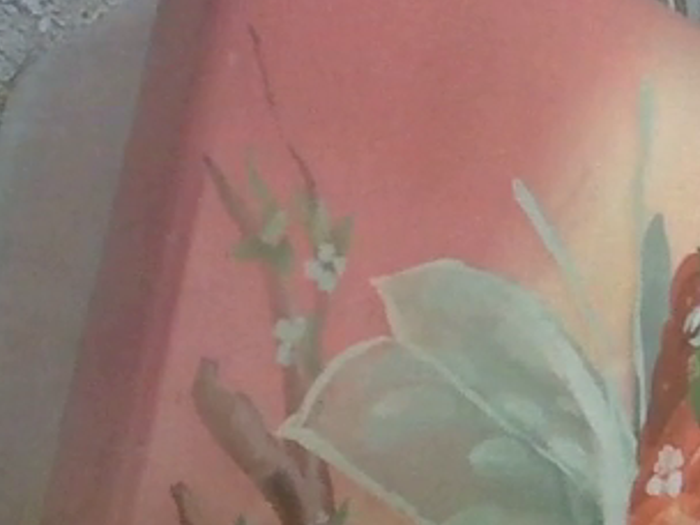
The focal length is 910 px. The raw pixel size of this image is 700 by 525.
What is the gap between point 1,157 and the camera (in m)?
0.131

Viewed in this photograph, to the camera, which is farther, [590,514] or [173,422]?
[590,514]

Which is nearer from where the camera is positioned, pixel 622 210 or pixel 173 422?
pixel 173 422

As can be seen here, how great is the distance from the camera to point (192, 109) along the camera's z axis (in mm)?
66

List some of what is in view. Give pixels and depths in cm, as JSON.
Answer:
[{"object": "lid", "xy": [457, 314], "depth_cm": 7.7}]

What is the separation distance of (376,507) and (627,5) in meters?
0.052

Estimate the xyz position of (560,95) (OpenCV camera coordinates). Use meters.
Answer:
(0.019, -0.015, 0.083)

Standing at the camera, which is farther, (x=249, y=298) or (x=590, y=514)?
(x=590, y=514)

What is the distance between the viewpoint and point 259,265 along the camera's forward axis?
6.8 cm

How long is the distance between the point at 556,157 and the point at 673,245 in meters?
0.019

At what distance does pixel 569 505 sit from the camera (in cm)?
8.7

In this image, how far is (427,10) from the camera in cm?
7.5

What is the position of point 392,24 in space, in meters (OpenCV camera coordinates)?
(0.003, -0.019, 0.073)

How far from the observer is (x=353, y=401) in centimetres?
7.2

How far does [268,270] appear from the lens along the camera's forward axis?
0.069 m

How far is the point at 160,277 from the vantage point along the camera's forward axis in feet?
0.214

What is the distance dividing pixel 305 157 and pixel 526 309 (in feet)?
0.085
